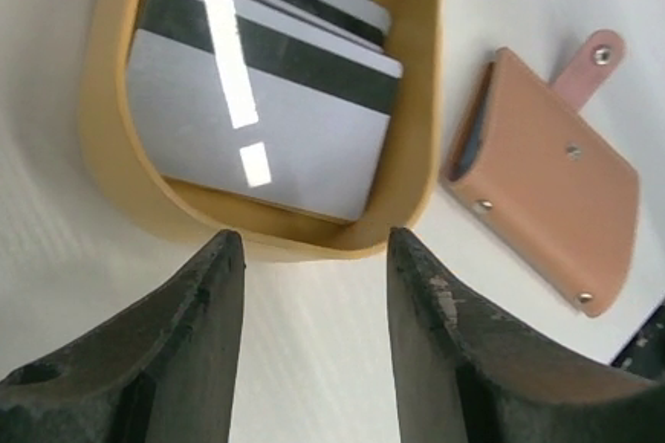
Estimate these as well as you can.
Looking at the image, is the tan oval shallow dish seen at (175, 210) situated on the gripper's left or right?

It's left for the tan oval shallow dish seen at (175, 210).

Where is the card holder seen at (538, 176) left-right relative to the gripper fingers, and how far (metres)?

It comes to 0.09 metres to the right.

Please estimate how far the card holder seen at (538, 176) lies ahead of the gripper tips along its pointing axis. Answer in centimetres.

9 centimetres from the fingertips.

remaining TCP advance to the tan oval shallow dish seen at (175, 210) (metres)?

0.01 metres more.

